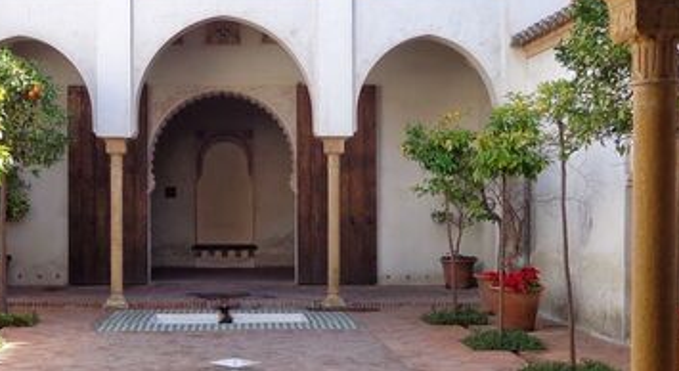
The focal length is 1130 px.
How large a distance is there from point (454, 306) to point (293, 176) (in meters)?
4.96

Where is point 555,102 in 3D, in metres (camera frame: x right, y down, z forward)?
(1.88, -0.72, 10.08)

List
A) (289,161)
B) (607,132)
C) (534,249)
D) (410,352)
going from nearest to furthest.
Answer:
(607,132) < (410,352) < (534,249) < (289,161)

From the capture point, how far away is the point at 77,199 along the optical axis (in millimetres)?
18063

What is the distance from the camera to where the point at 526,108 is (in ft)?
39.8

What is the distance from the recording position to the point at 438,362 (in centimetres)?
1091

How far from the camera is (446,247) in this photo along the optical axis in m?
18.9

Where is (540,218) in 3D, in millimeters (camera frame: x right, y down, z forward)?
(2784, 473, 16004)

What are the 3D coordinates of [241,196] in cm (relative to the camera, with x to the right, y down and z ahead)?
(-201, 22, 2312)

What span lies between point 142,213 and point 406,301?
4.71 m

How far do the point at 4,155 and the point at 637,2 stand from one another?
7468 mm

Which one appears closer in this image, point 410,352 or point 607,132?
point 607,132

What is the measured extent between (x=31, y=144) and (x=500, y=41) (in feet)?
22.5

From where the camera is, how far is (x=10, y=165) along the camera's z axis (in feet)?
43.9

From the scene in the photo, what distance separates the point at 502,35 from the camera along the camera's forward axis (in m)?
16.6

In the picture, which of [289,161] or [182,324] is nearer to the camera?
[182,324]

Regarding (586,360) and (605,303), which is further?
(605,303)

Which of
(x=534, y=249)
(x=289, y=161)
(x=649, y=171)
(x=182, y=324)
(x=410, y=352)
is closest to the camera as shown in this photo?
(x=649, y=171)

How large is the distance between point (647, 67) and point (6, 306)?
10986 millimetres

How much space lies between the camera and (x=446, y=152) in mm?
14121

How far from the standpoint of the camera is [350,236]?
18.7 meters

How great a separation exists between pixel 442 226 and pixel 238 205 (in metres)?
5.73

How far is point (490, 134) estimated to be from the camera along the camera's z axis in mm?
12465
